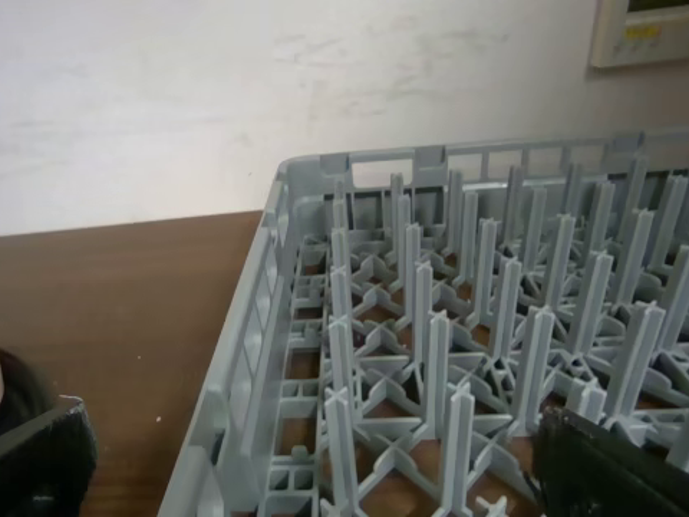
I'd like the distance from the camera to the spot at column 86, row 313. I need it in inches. 17.3in.
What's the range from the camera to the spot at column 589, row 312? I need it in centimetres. About 30.8cm.
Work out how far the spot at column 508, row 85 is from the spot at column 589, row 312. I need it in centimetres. Roughly 35.3cm in a straight line.
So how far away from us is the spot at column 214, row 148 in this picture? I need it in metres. That's 0.580m.
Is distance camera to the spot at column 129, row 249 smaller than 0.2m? Nope
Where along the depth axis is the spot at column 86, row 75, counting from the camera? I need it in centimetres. 52.6cm.
